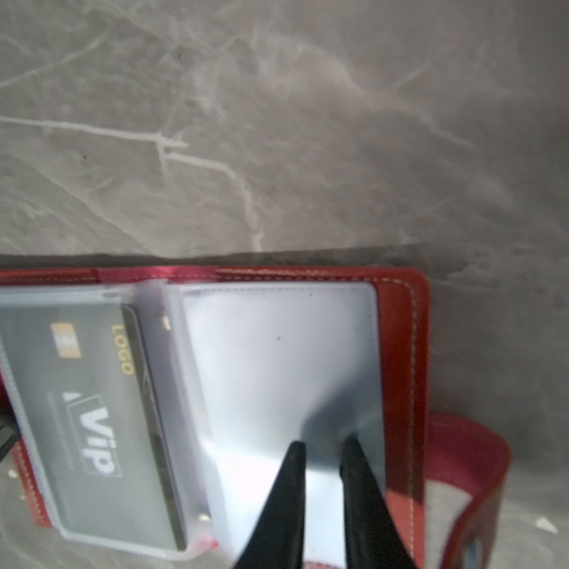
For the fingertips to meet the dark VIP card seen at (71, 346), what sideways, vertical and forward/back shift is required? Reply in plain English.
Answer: Shift 7.5 cm left, 2.7 cm up and 1.5 cm forward.
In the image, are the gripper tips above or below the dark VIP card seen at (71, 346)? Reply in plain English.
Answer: The gripper tips appear below the dark VIP card seen at (71, 346) in the image.
